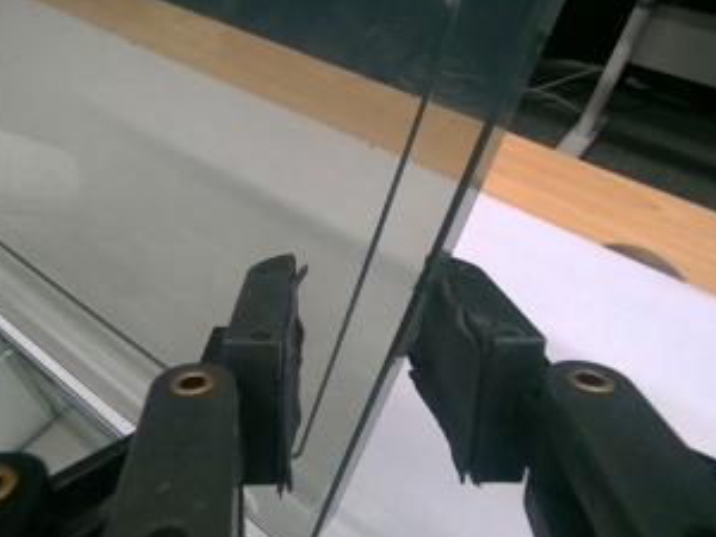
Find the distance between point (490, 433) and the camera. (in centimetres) ~7.8cm
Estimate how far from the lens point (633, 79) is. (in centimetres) ~172.1cm
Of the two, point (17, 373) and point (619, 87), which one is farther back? point (619, 87)
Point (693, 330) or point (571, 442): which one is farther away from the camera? point (693, 330)
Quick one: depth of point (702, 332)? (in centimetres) ~23.2cm
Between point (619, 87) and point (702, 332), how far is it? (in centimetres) ~181.0cm
